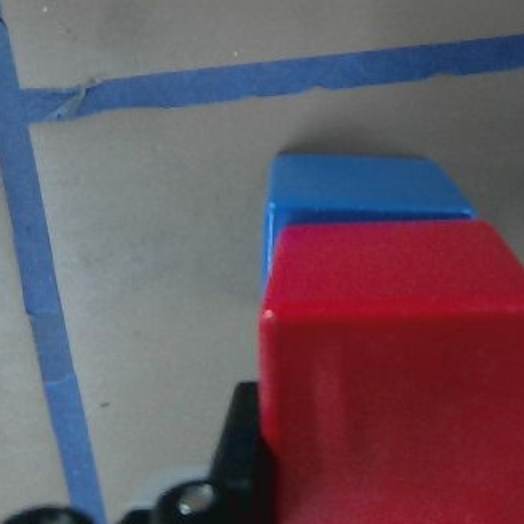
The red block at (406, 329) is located 0.043 meters from the end effector's fingertips.
